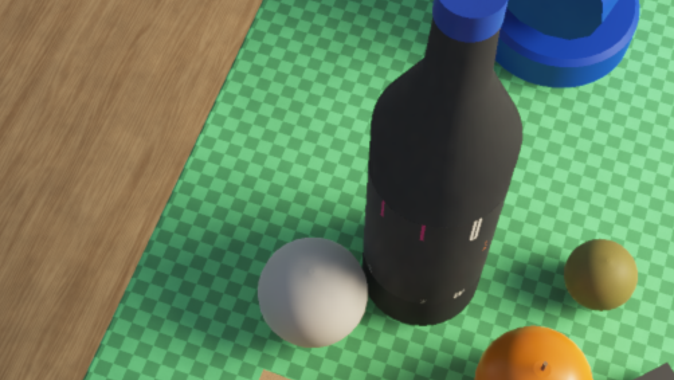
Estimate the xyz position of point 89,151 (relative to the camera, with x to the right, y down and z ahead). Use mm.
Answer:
(-386, -61, 1704)

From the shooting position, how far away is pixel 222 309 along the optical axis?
0.697m

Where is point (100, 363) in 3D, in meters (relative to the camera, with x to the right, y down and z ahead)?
(-0.147, 0.107, 0.681)

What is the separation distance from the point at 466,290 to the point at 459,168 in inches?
6.45

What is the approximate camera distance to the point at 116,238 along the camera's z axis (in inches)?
64.48

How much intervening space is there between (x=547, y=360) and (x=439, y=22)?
24.9cm

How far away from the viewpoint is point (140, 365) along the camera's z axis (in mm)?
680

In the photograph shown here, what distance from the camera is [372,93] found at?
0.768m

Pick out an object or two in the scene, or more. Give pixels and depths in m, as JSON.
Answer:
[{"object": "ball", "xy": [600, 274], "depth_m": 0.662}]

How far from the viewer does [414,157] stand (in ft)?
1.695

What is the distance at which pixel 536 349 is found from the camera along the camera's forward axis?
2.037 feet

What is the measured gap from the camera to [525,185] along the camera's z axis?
73.6cm

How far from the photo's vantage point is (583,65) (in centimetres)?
74.2
